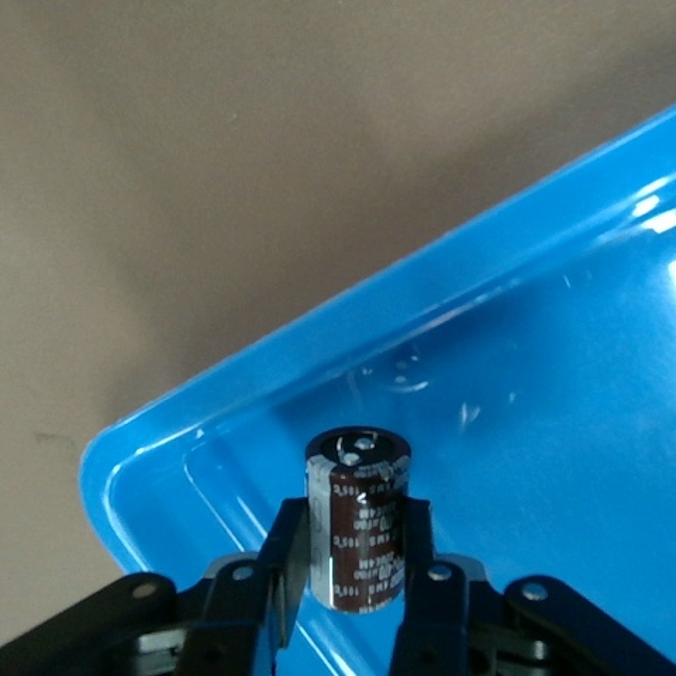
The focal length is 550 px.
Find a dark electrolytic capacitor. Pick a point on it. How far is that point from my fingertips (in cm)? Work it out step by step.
Where the fingertips would meet: at (354, 550), depth ≈ 16.4 cm
Dark electrolytic capacitor: at (358, 465), depth ≈ 14.3 cm
Forward = object depth - fingertip depth = 14.3 - 16.4 = -2.1 cm
Right of the fingertips ≈ 0.2 cm
Down from the fingertips ≈ -3.0 cm
Distance = √(forward² + right² + down²) = √((-2.1)² + 0.2² + (-3.0)²) = 3.7 cm
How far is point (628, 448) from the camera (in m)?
0.162
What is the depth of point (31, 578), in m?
0.266
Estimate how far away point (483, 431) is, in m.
0.172
